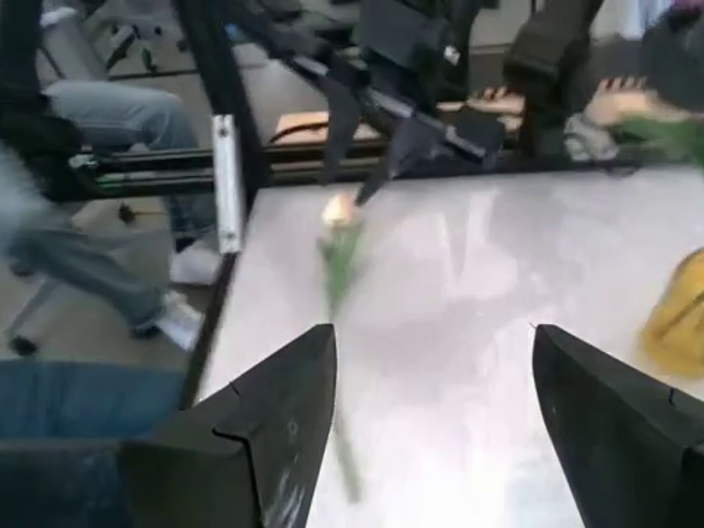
* **the tulip at (339, 220) camera depth:** 53.2 cm
* **3D dist the tulip at (339, 220) to pixel (440, 311):** 15.8 cm
* **distance camera to pixel (79, 170):** 61.9 cm
* **pixel (440, 311) depth estimate:** 45.5 cm
* **pixel (587, 261) depth from viewpoint:** 47.4 cm
* **distance pixel (79, 170) to pixel (178, 194):** 12.0 cm
* **pixel (178, 194) range from camera:** 63.0 cm
